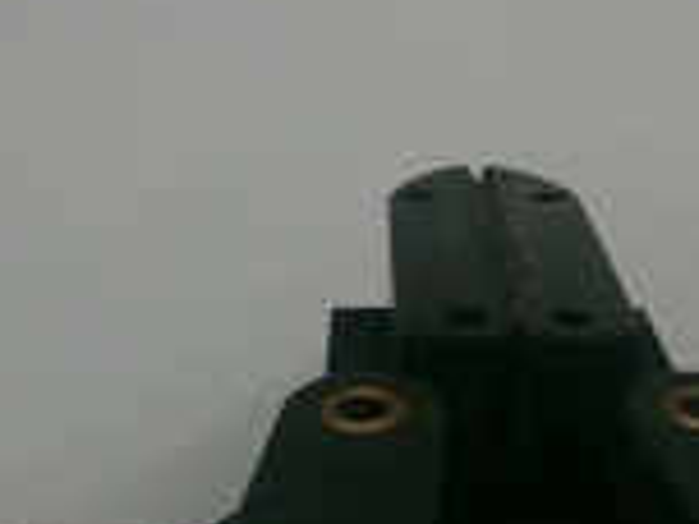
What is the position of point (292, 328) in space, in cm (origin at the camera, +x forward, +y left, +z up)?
(14.8, 0.8, -1.0)

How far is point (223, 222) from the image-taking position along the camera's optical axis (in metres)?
0.161

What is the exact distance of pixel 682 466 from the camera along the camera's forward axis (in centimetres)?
6.8

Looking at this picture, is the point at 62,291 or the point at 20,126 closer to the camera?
the point at 62,291

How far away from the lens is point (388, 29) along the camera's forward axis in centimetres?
18.4

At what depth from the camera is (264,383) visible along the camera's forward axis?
0.469 feet

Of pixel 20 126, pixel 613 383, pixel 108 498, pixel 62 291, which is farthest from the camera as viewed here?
pixel 20 126

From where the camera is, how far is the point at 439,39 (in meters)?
0.181

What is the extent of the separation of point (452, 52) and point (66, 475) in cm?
9.7

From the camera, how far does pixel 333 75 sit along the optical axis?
178 millimetres

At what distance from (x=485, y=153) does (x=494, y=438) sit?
8.7 centimetres

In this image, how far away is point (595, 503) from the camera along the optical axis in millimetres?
82

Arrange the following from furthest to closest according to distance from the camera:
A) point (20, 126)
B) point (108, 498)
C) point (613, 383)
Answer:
point (20, 126) → point (108, 498) → point (613, 383)

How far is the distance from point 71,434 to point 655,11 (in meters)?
0.124

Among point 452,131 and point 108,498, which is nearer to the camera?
point 108,498

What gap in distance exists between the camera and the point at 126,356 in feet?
0.486

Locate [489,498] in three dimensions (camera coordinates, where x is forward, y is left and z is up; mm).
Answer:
(85, -12, -20)

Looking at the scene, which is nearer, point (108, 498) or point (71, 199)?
point (108, 498)

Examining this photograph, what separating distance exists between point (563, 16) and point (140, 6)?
80 mm

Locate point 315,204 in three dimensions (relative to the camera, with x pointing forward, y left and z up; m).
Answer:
(0.162, 0.005, 0.009)

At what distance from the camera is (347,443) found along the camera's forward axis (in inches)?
2.85
